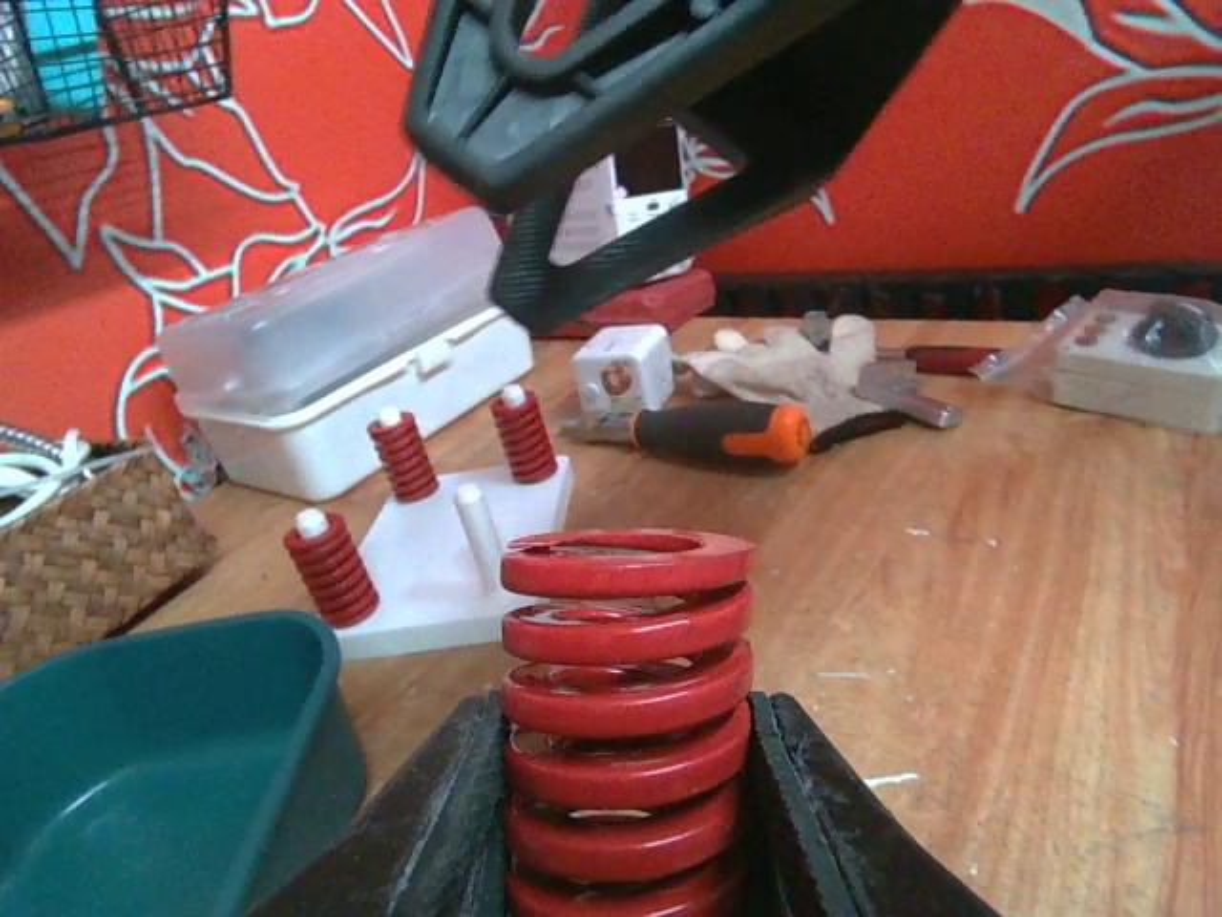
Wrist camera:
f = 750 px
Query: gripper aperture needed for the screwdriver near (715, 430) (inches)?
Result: 1.3 in
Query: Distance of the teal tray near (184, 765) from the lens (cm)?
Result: 32.0 cm
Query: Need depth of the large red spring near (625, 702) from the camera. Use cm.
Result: 7.7 cm
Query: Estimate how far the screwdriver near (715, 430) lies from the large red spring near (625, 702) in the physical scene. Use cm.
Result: 38.5 cm
